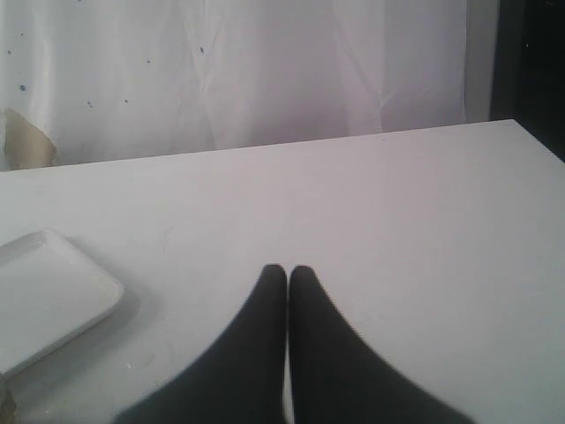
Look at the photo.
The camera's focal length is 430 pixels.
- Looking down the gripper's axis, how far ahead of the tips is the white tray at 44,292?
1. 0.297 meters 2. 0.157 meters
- 1
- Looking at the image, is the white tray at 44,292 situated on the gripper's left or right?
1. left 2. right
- 1
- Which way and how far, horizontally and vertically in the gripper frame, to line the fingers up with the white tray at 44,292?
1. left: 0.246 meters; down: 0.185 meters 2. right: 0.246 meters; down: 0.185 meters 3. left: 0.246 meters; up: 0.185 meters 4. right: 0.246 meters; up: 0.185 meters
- 1
